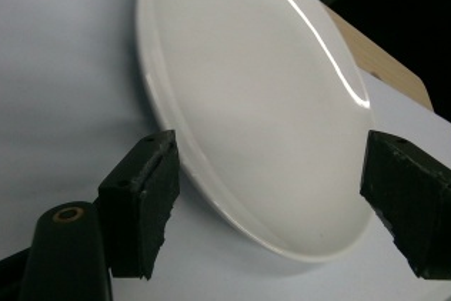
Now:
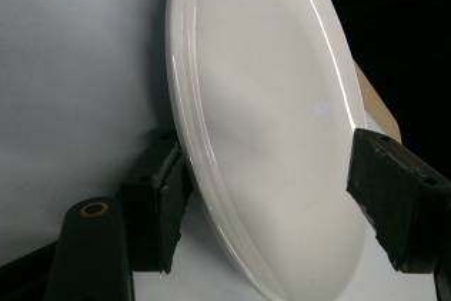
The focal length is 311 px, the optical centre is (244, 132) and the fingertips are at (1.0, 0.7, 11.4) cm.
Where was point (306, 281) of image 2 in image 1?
[312, 238]
